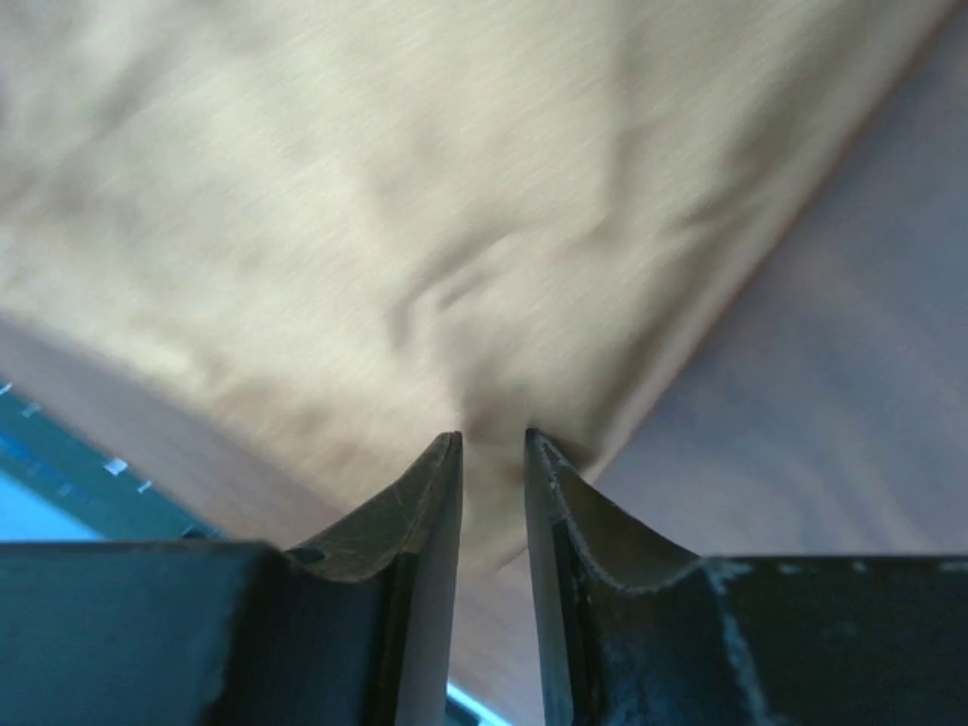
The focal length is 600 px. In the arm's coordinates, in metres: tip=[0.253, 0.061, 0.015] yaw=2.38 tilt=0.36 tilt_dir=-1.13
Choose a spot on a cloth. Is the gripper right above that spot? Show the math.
Cloth: pixel (365, 227)
Going straight down, the gripper lands at: (496, 431)
Offset right in the image ≈ -0.031 m
Offset up in the image ≈ 0.051 m
Image right, in the arm's axes = (cos(yaw), sin(yaw)) = (cos(2.38), sin(2.38)) = (-0.724, 0.690)
Image up, in the arm's axes = (-sin(yaw), cos(yaw)) = (-0.690, -0.724)
Move = offset right × image right + offset up × image up = -0.031 × (-0.724, 0.690) + 0.051 × (-0.690, -0.724) = (-0.013, -0.058) m
Target = tip + move = (0.253, 0.061) + (-0.013, -0.058) = (0.240, 0.003) m
Length of the move = √((-0.013)² + (-0.058)²) = 0.059 m
Lined up (within 0.02 m)? 0.059 ≥ 0.02, so no
